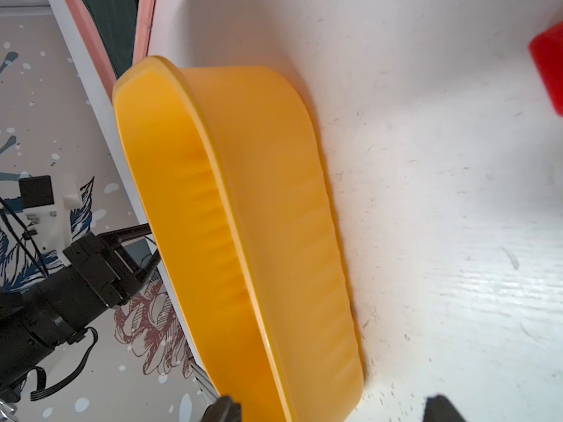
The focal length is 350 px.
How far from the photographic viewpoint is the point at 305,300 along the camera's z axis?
17.7cm

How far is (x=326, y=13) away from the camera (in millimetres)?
157

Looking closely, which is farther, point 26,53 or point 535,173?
point 26,53

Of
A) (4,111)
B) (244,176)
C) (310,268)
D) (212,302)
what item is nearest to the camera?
(244,176)

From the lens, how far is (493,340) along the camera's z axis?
13.7 cm

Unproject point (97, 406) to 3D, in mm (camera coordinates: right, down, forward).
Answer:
(-353, 358, 738)

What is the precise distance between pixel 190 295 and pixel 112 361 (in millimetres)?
560

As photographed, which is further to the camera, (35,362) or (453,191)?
(35,362)

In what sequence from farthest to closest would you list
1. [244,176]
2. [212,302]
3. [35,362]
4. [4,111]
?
1. [4,111]
2. [35,362]
3. [212,302]
4. [244,176]

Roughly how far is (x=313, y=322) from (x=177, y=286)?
0.502ft

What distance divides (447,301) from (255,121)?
11.5 cm

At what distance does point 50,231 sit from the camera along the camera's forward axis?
1.140 feet

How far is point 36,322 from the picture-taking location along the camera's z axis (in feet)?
1.096

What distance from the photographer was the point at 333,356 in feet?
0.637

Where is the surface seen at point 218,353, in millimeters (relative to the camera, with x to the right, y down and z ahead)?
(-51, 114, 310)

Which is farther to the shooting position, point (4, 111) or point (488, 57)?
point (4, 111)

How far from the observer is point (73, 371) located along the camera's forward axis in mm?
659

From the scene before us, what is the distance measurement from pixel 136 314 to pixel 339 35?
2.439 ft

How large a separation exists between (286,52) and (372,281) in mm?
125

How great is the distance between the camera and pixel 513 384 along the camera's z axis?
0.136 metres

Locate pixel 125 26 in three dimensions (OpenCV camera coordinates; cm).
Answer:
(-14.7, -16.6, 36.2)

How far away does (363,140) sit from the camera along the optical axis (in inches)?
6.38

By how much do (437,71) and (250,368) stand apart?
26.3 cm
